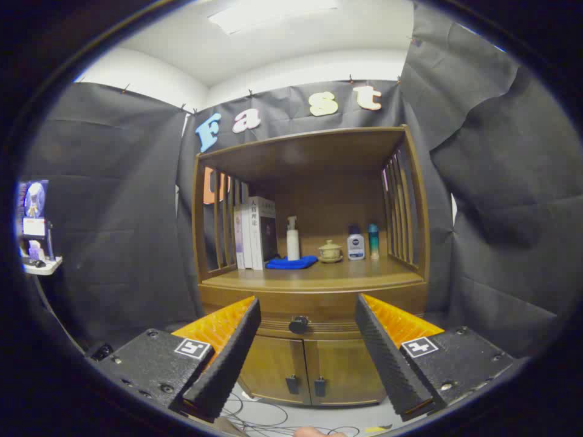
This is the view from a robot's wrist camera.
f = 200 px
From this vantage point, how far off is point x=336, y=139, in inches? Leave out the unit.
Answer:
17.4
Let me check the distance from point x=198, y=316 to point x=146, y=221. I need it in inches. Leave out the unit.
Answer:
35.0
Point x=296, y=249 is how far from the camera, in inches? Leave out the unit.
Answer:
27.7
Identify the one closer to the camera: point x=198, y=316 or point x=276, y=277.
Answer:
point x=276, y=277
From this vantage point, how far off is point x=146, y=221, in inches? Leave out the unit.
Answer:
40.1
